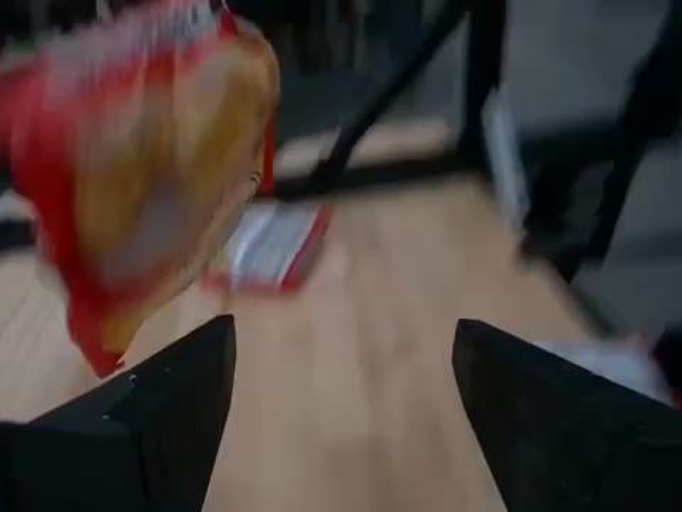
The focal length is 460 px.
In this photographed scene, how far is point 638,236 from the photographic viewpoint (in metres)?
1.675

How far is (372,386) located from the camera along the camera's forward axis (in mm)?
388

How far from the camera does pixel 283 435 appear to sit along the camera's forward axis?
1.174 ft

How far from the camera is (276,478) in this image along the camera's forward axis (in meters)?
0.332

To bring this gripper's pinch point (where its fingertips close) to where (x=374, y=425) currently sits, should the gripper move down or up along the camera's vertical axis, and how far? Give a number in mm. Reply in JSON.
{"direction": "down", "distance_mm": 112}

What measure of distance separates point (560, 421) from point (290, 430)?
0.321 m

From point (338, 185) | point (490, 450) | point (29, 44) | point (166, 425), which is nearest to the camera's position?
point (166, 425)

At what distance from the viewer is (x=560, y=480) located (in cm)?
7.2

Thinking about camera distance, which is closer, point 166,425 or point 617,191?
point 166,425

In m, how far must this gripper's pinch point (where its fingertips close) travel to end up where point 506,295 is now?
0.381

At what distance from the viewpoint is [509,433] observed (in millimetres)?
84

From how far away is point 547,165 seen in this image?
2.069ft

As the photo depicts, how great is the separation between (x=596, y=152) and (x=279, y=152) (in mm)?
442

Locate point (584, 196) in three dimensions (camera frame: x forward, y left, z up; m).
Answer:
(0.666, -0.340, 0.082)

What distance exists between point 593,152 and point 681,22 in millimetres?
163

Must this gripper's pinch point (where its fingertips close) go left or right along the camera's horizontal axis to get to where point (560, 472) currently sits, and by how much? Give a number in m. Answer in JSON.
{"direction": "right", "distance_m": 0.031}

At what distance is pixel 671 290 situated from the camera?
146.4cm

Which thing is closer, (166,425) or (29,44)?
(166,425)

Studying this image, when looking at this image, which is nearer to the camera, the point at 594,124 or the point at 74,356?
the point at 74,356

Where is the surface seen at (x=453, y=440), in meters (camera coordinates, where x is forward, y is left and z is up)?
(0.346, -0.083, -0.137)

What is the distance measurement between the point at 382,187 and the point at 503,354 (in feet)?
1.836

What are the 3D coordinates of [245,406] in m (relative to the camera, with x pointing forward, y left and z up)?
(0.383, 0.082, -0.127)

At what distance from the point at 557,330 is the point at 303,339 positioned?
0.228 meters

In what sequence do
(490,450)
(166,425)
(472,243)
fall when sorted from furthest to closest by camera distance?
(472,243), (490,450), (166,425)

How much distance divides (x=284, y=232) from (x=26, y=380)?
0.993ft

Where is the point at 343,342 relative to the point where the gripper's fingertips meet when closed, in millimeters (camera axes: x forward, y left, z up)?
(317, 2, -59)

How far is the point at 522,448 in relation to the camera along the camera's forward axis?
81mm
